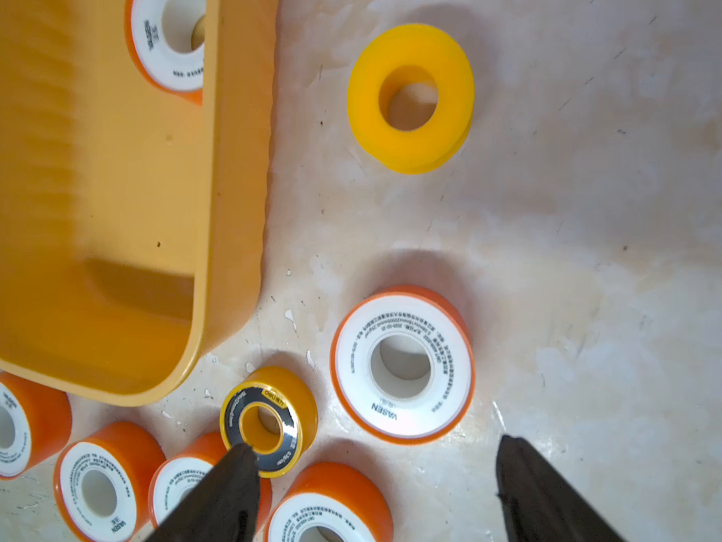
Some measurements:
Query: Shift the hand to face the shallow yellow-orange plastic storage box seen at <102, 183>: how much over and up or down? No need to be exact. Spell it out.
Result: Left seven inches, up one inch
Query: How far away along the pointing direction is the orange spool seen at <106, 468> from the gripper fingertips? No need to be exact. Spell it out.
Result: Three inches
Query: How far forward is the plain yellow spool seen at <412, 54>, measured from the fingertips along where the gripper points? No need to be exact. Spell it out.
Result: Five inches
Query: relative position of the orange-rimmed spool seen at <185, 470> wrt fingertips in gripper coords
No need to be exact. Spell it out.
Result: Left five inches, down four inches, forward three inches
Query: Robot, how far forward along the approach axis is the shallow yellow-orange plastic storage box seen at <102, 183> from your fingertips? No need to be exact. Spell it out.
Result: Six inches
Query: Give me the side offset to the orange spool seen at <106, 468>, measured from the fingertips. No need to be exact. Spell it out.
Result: Left seven inches
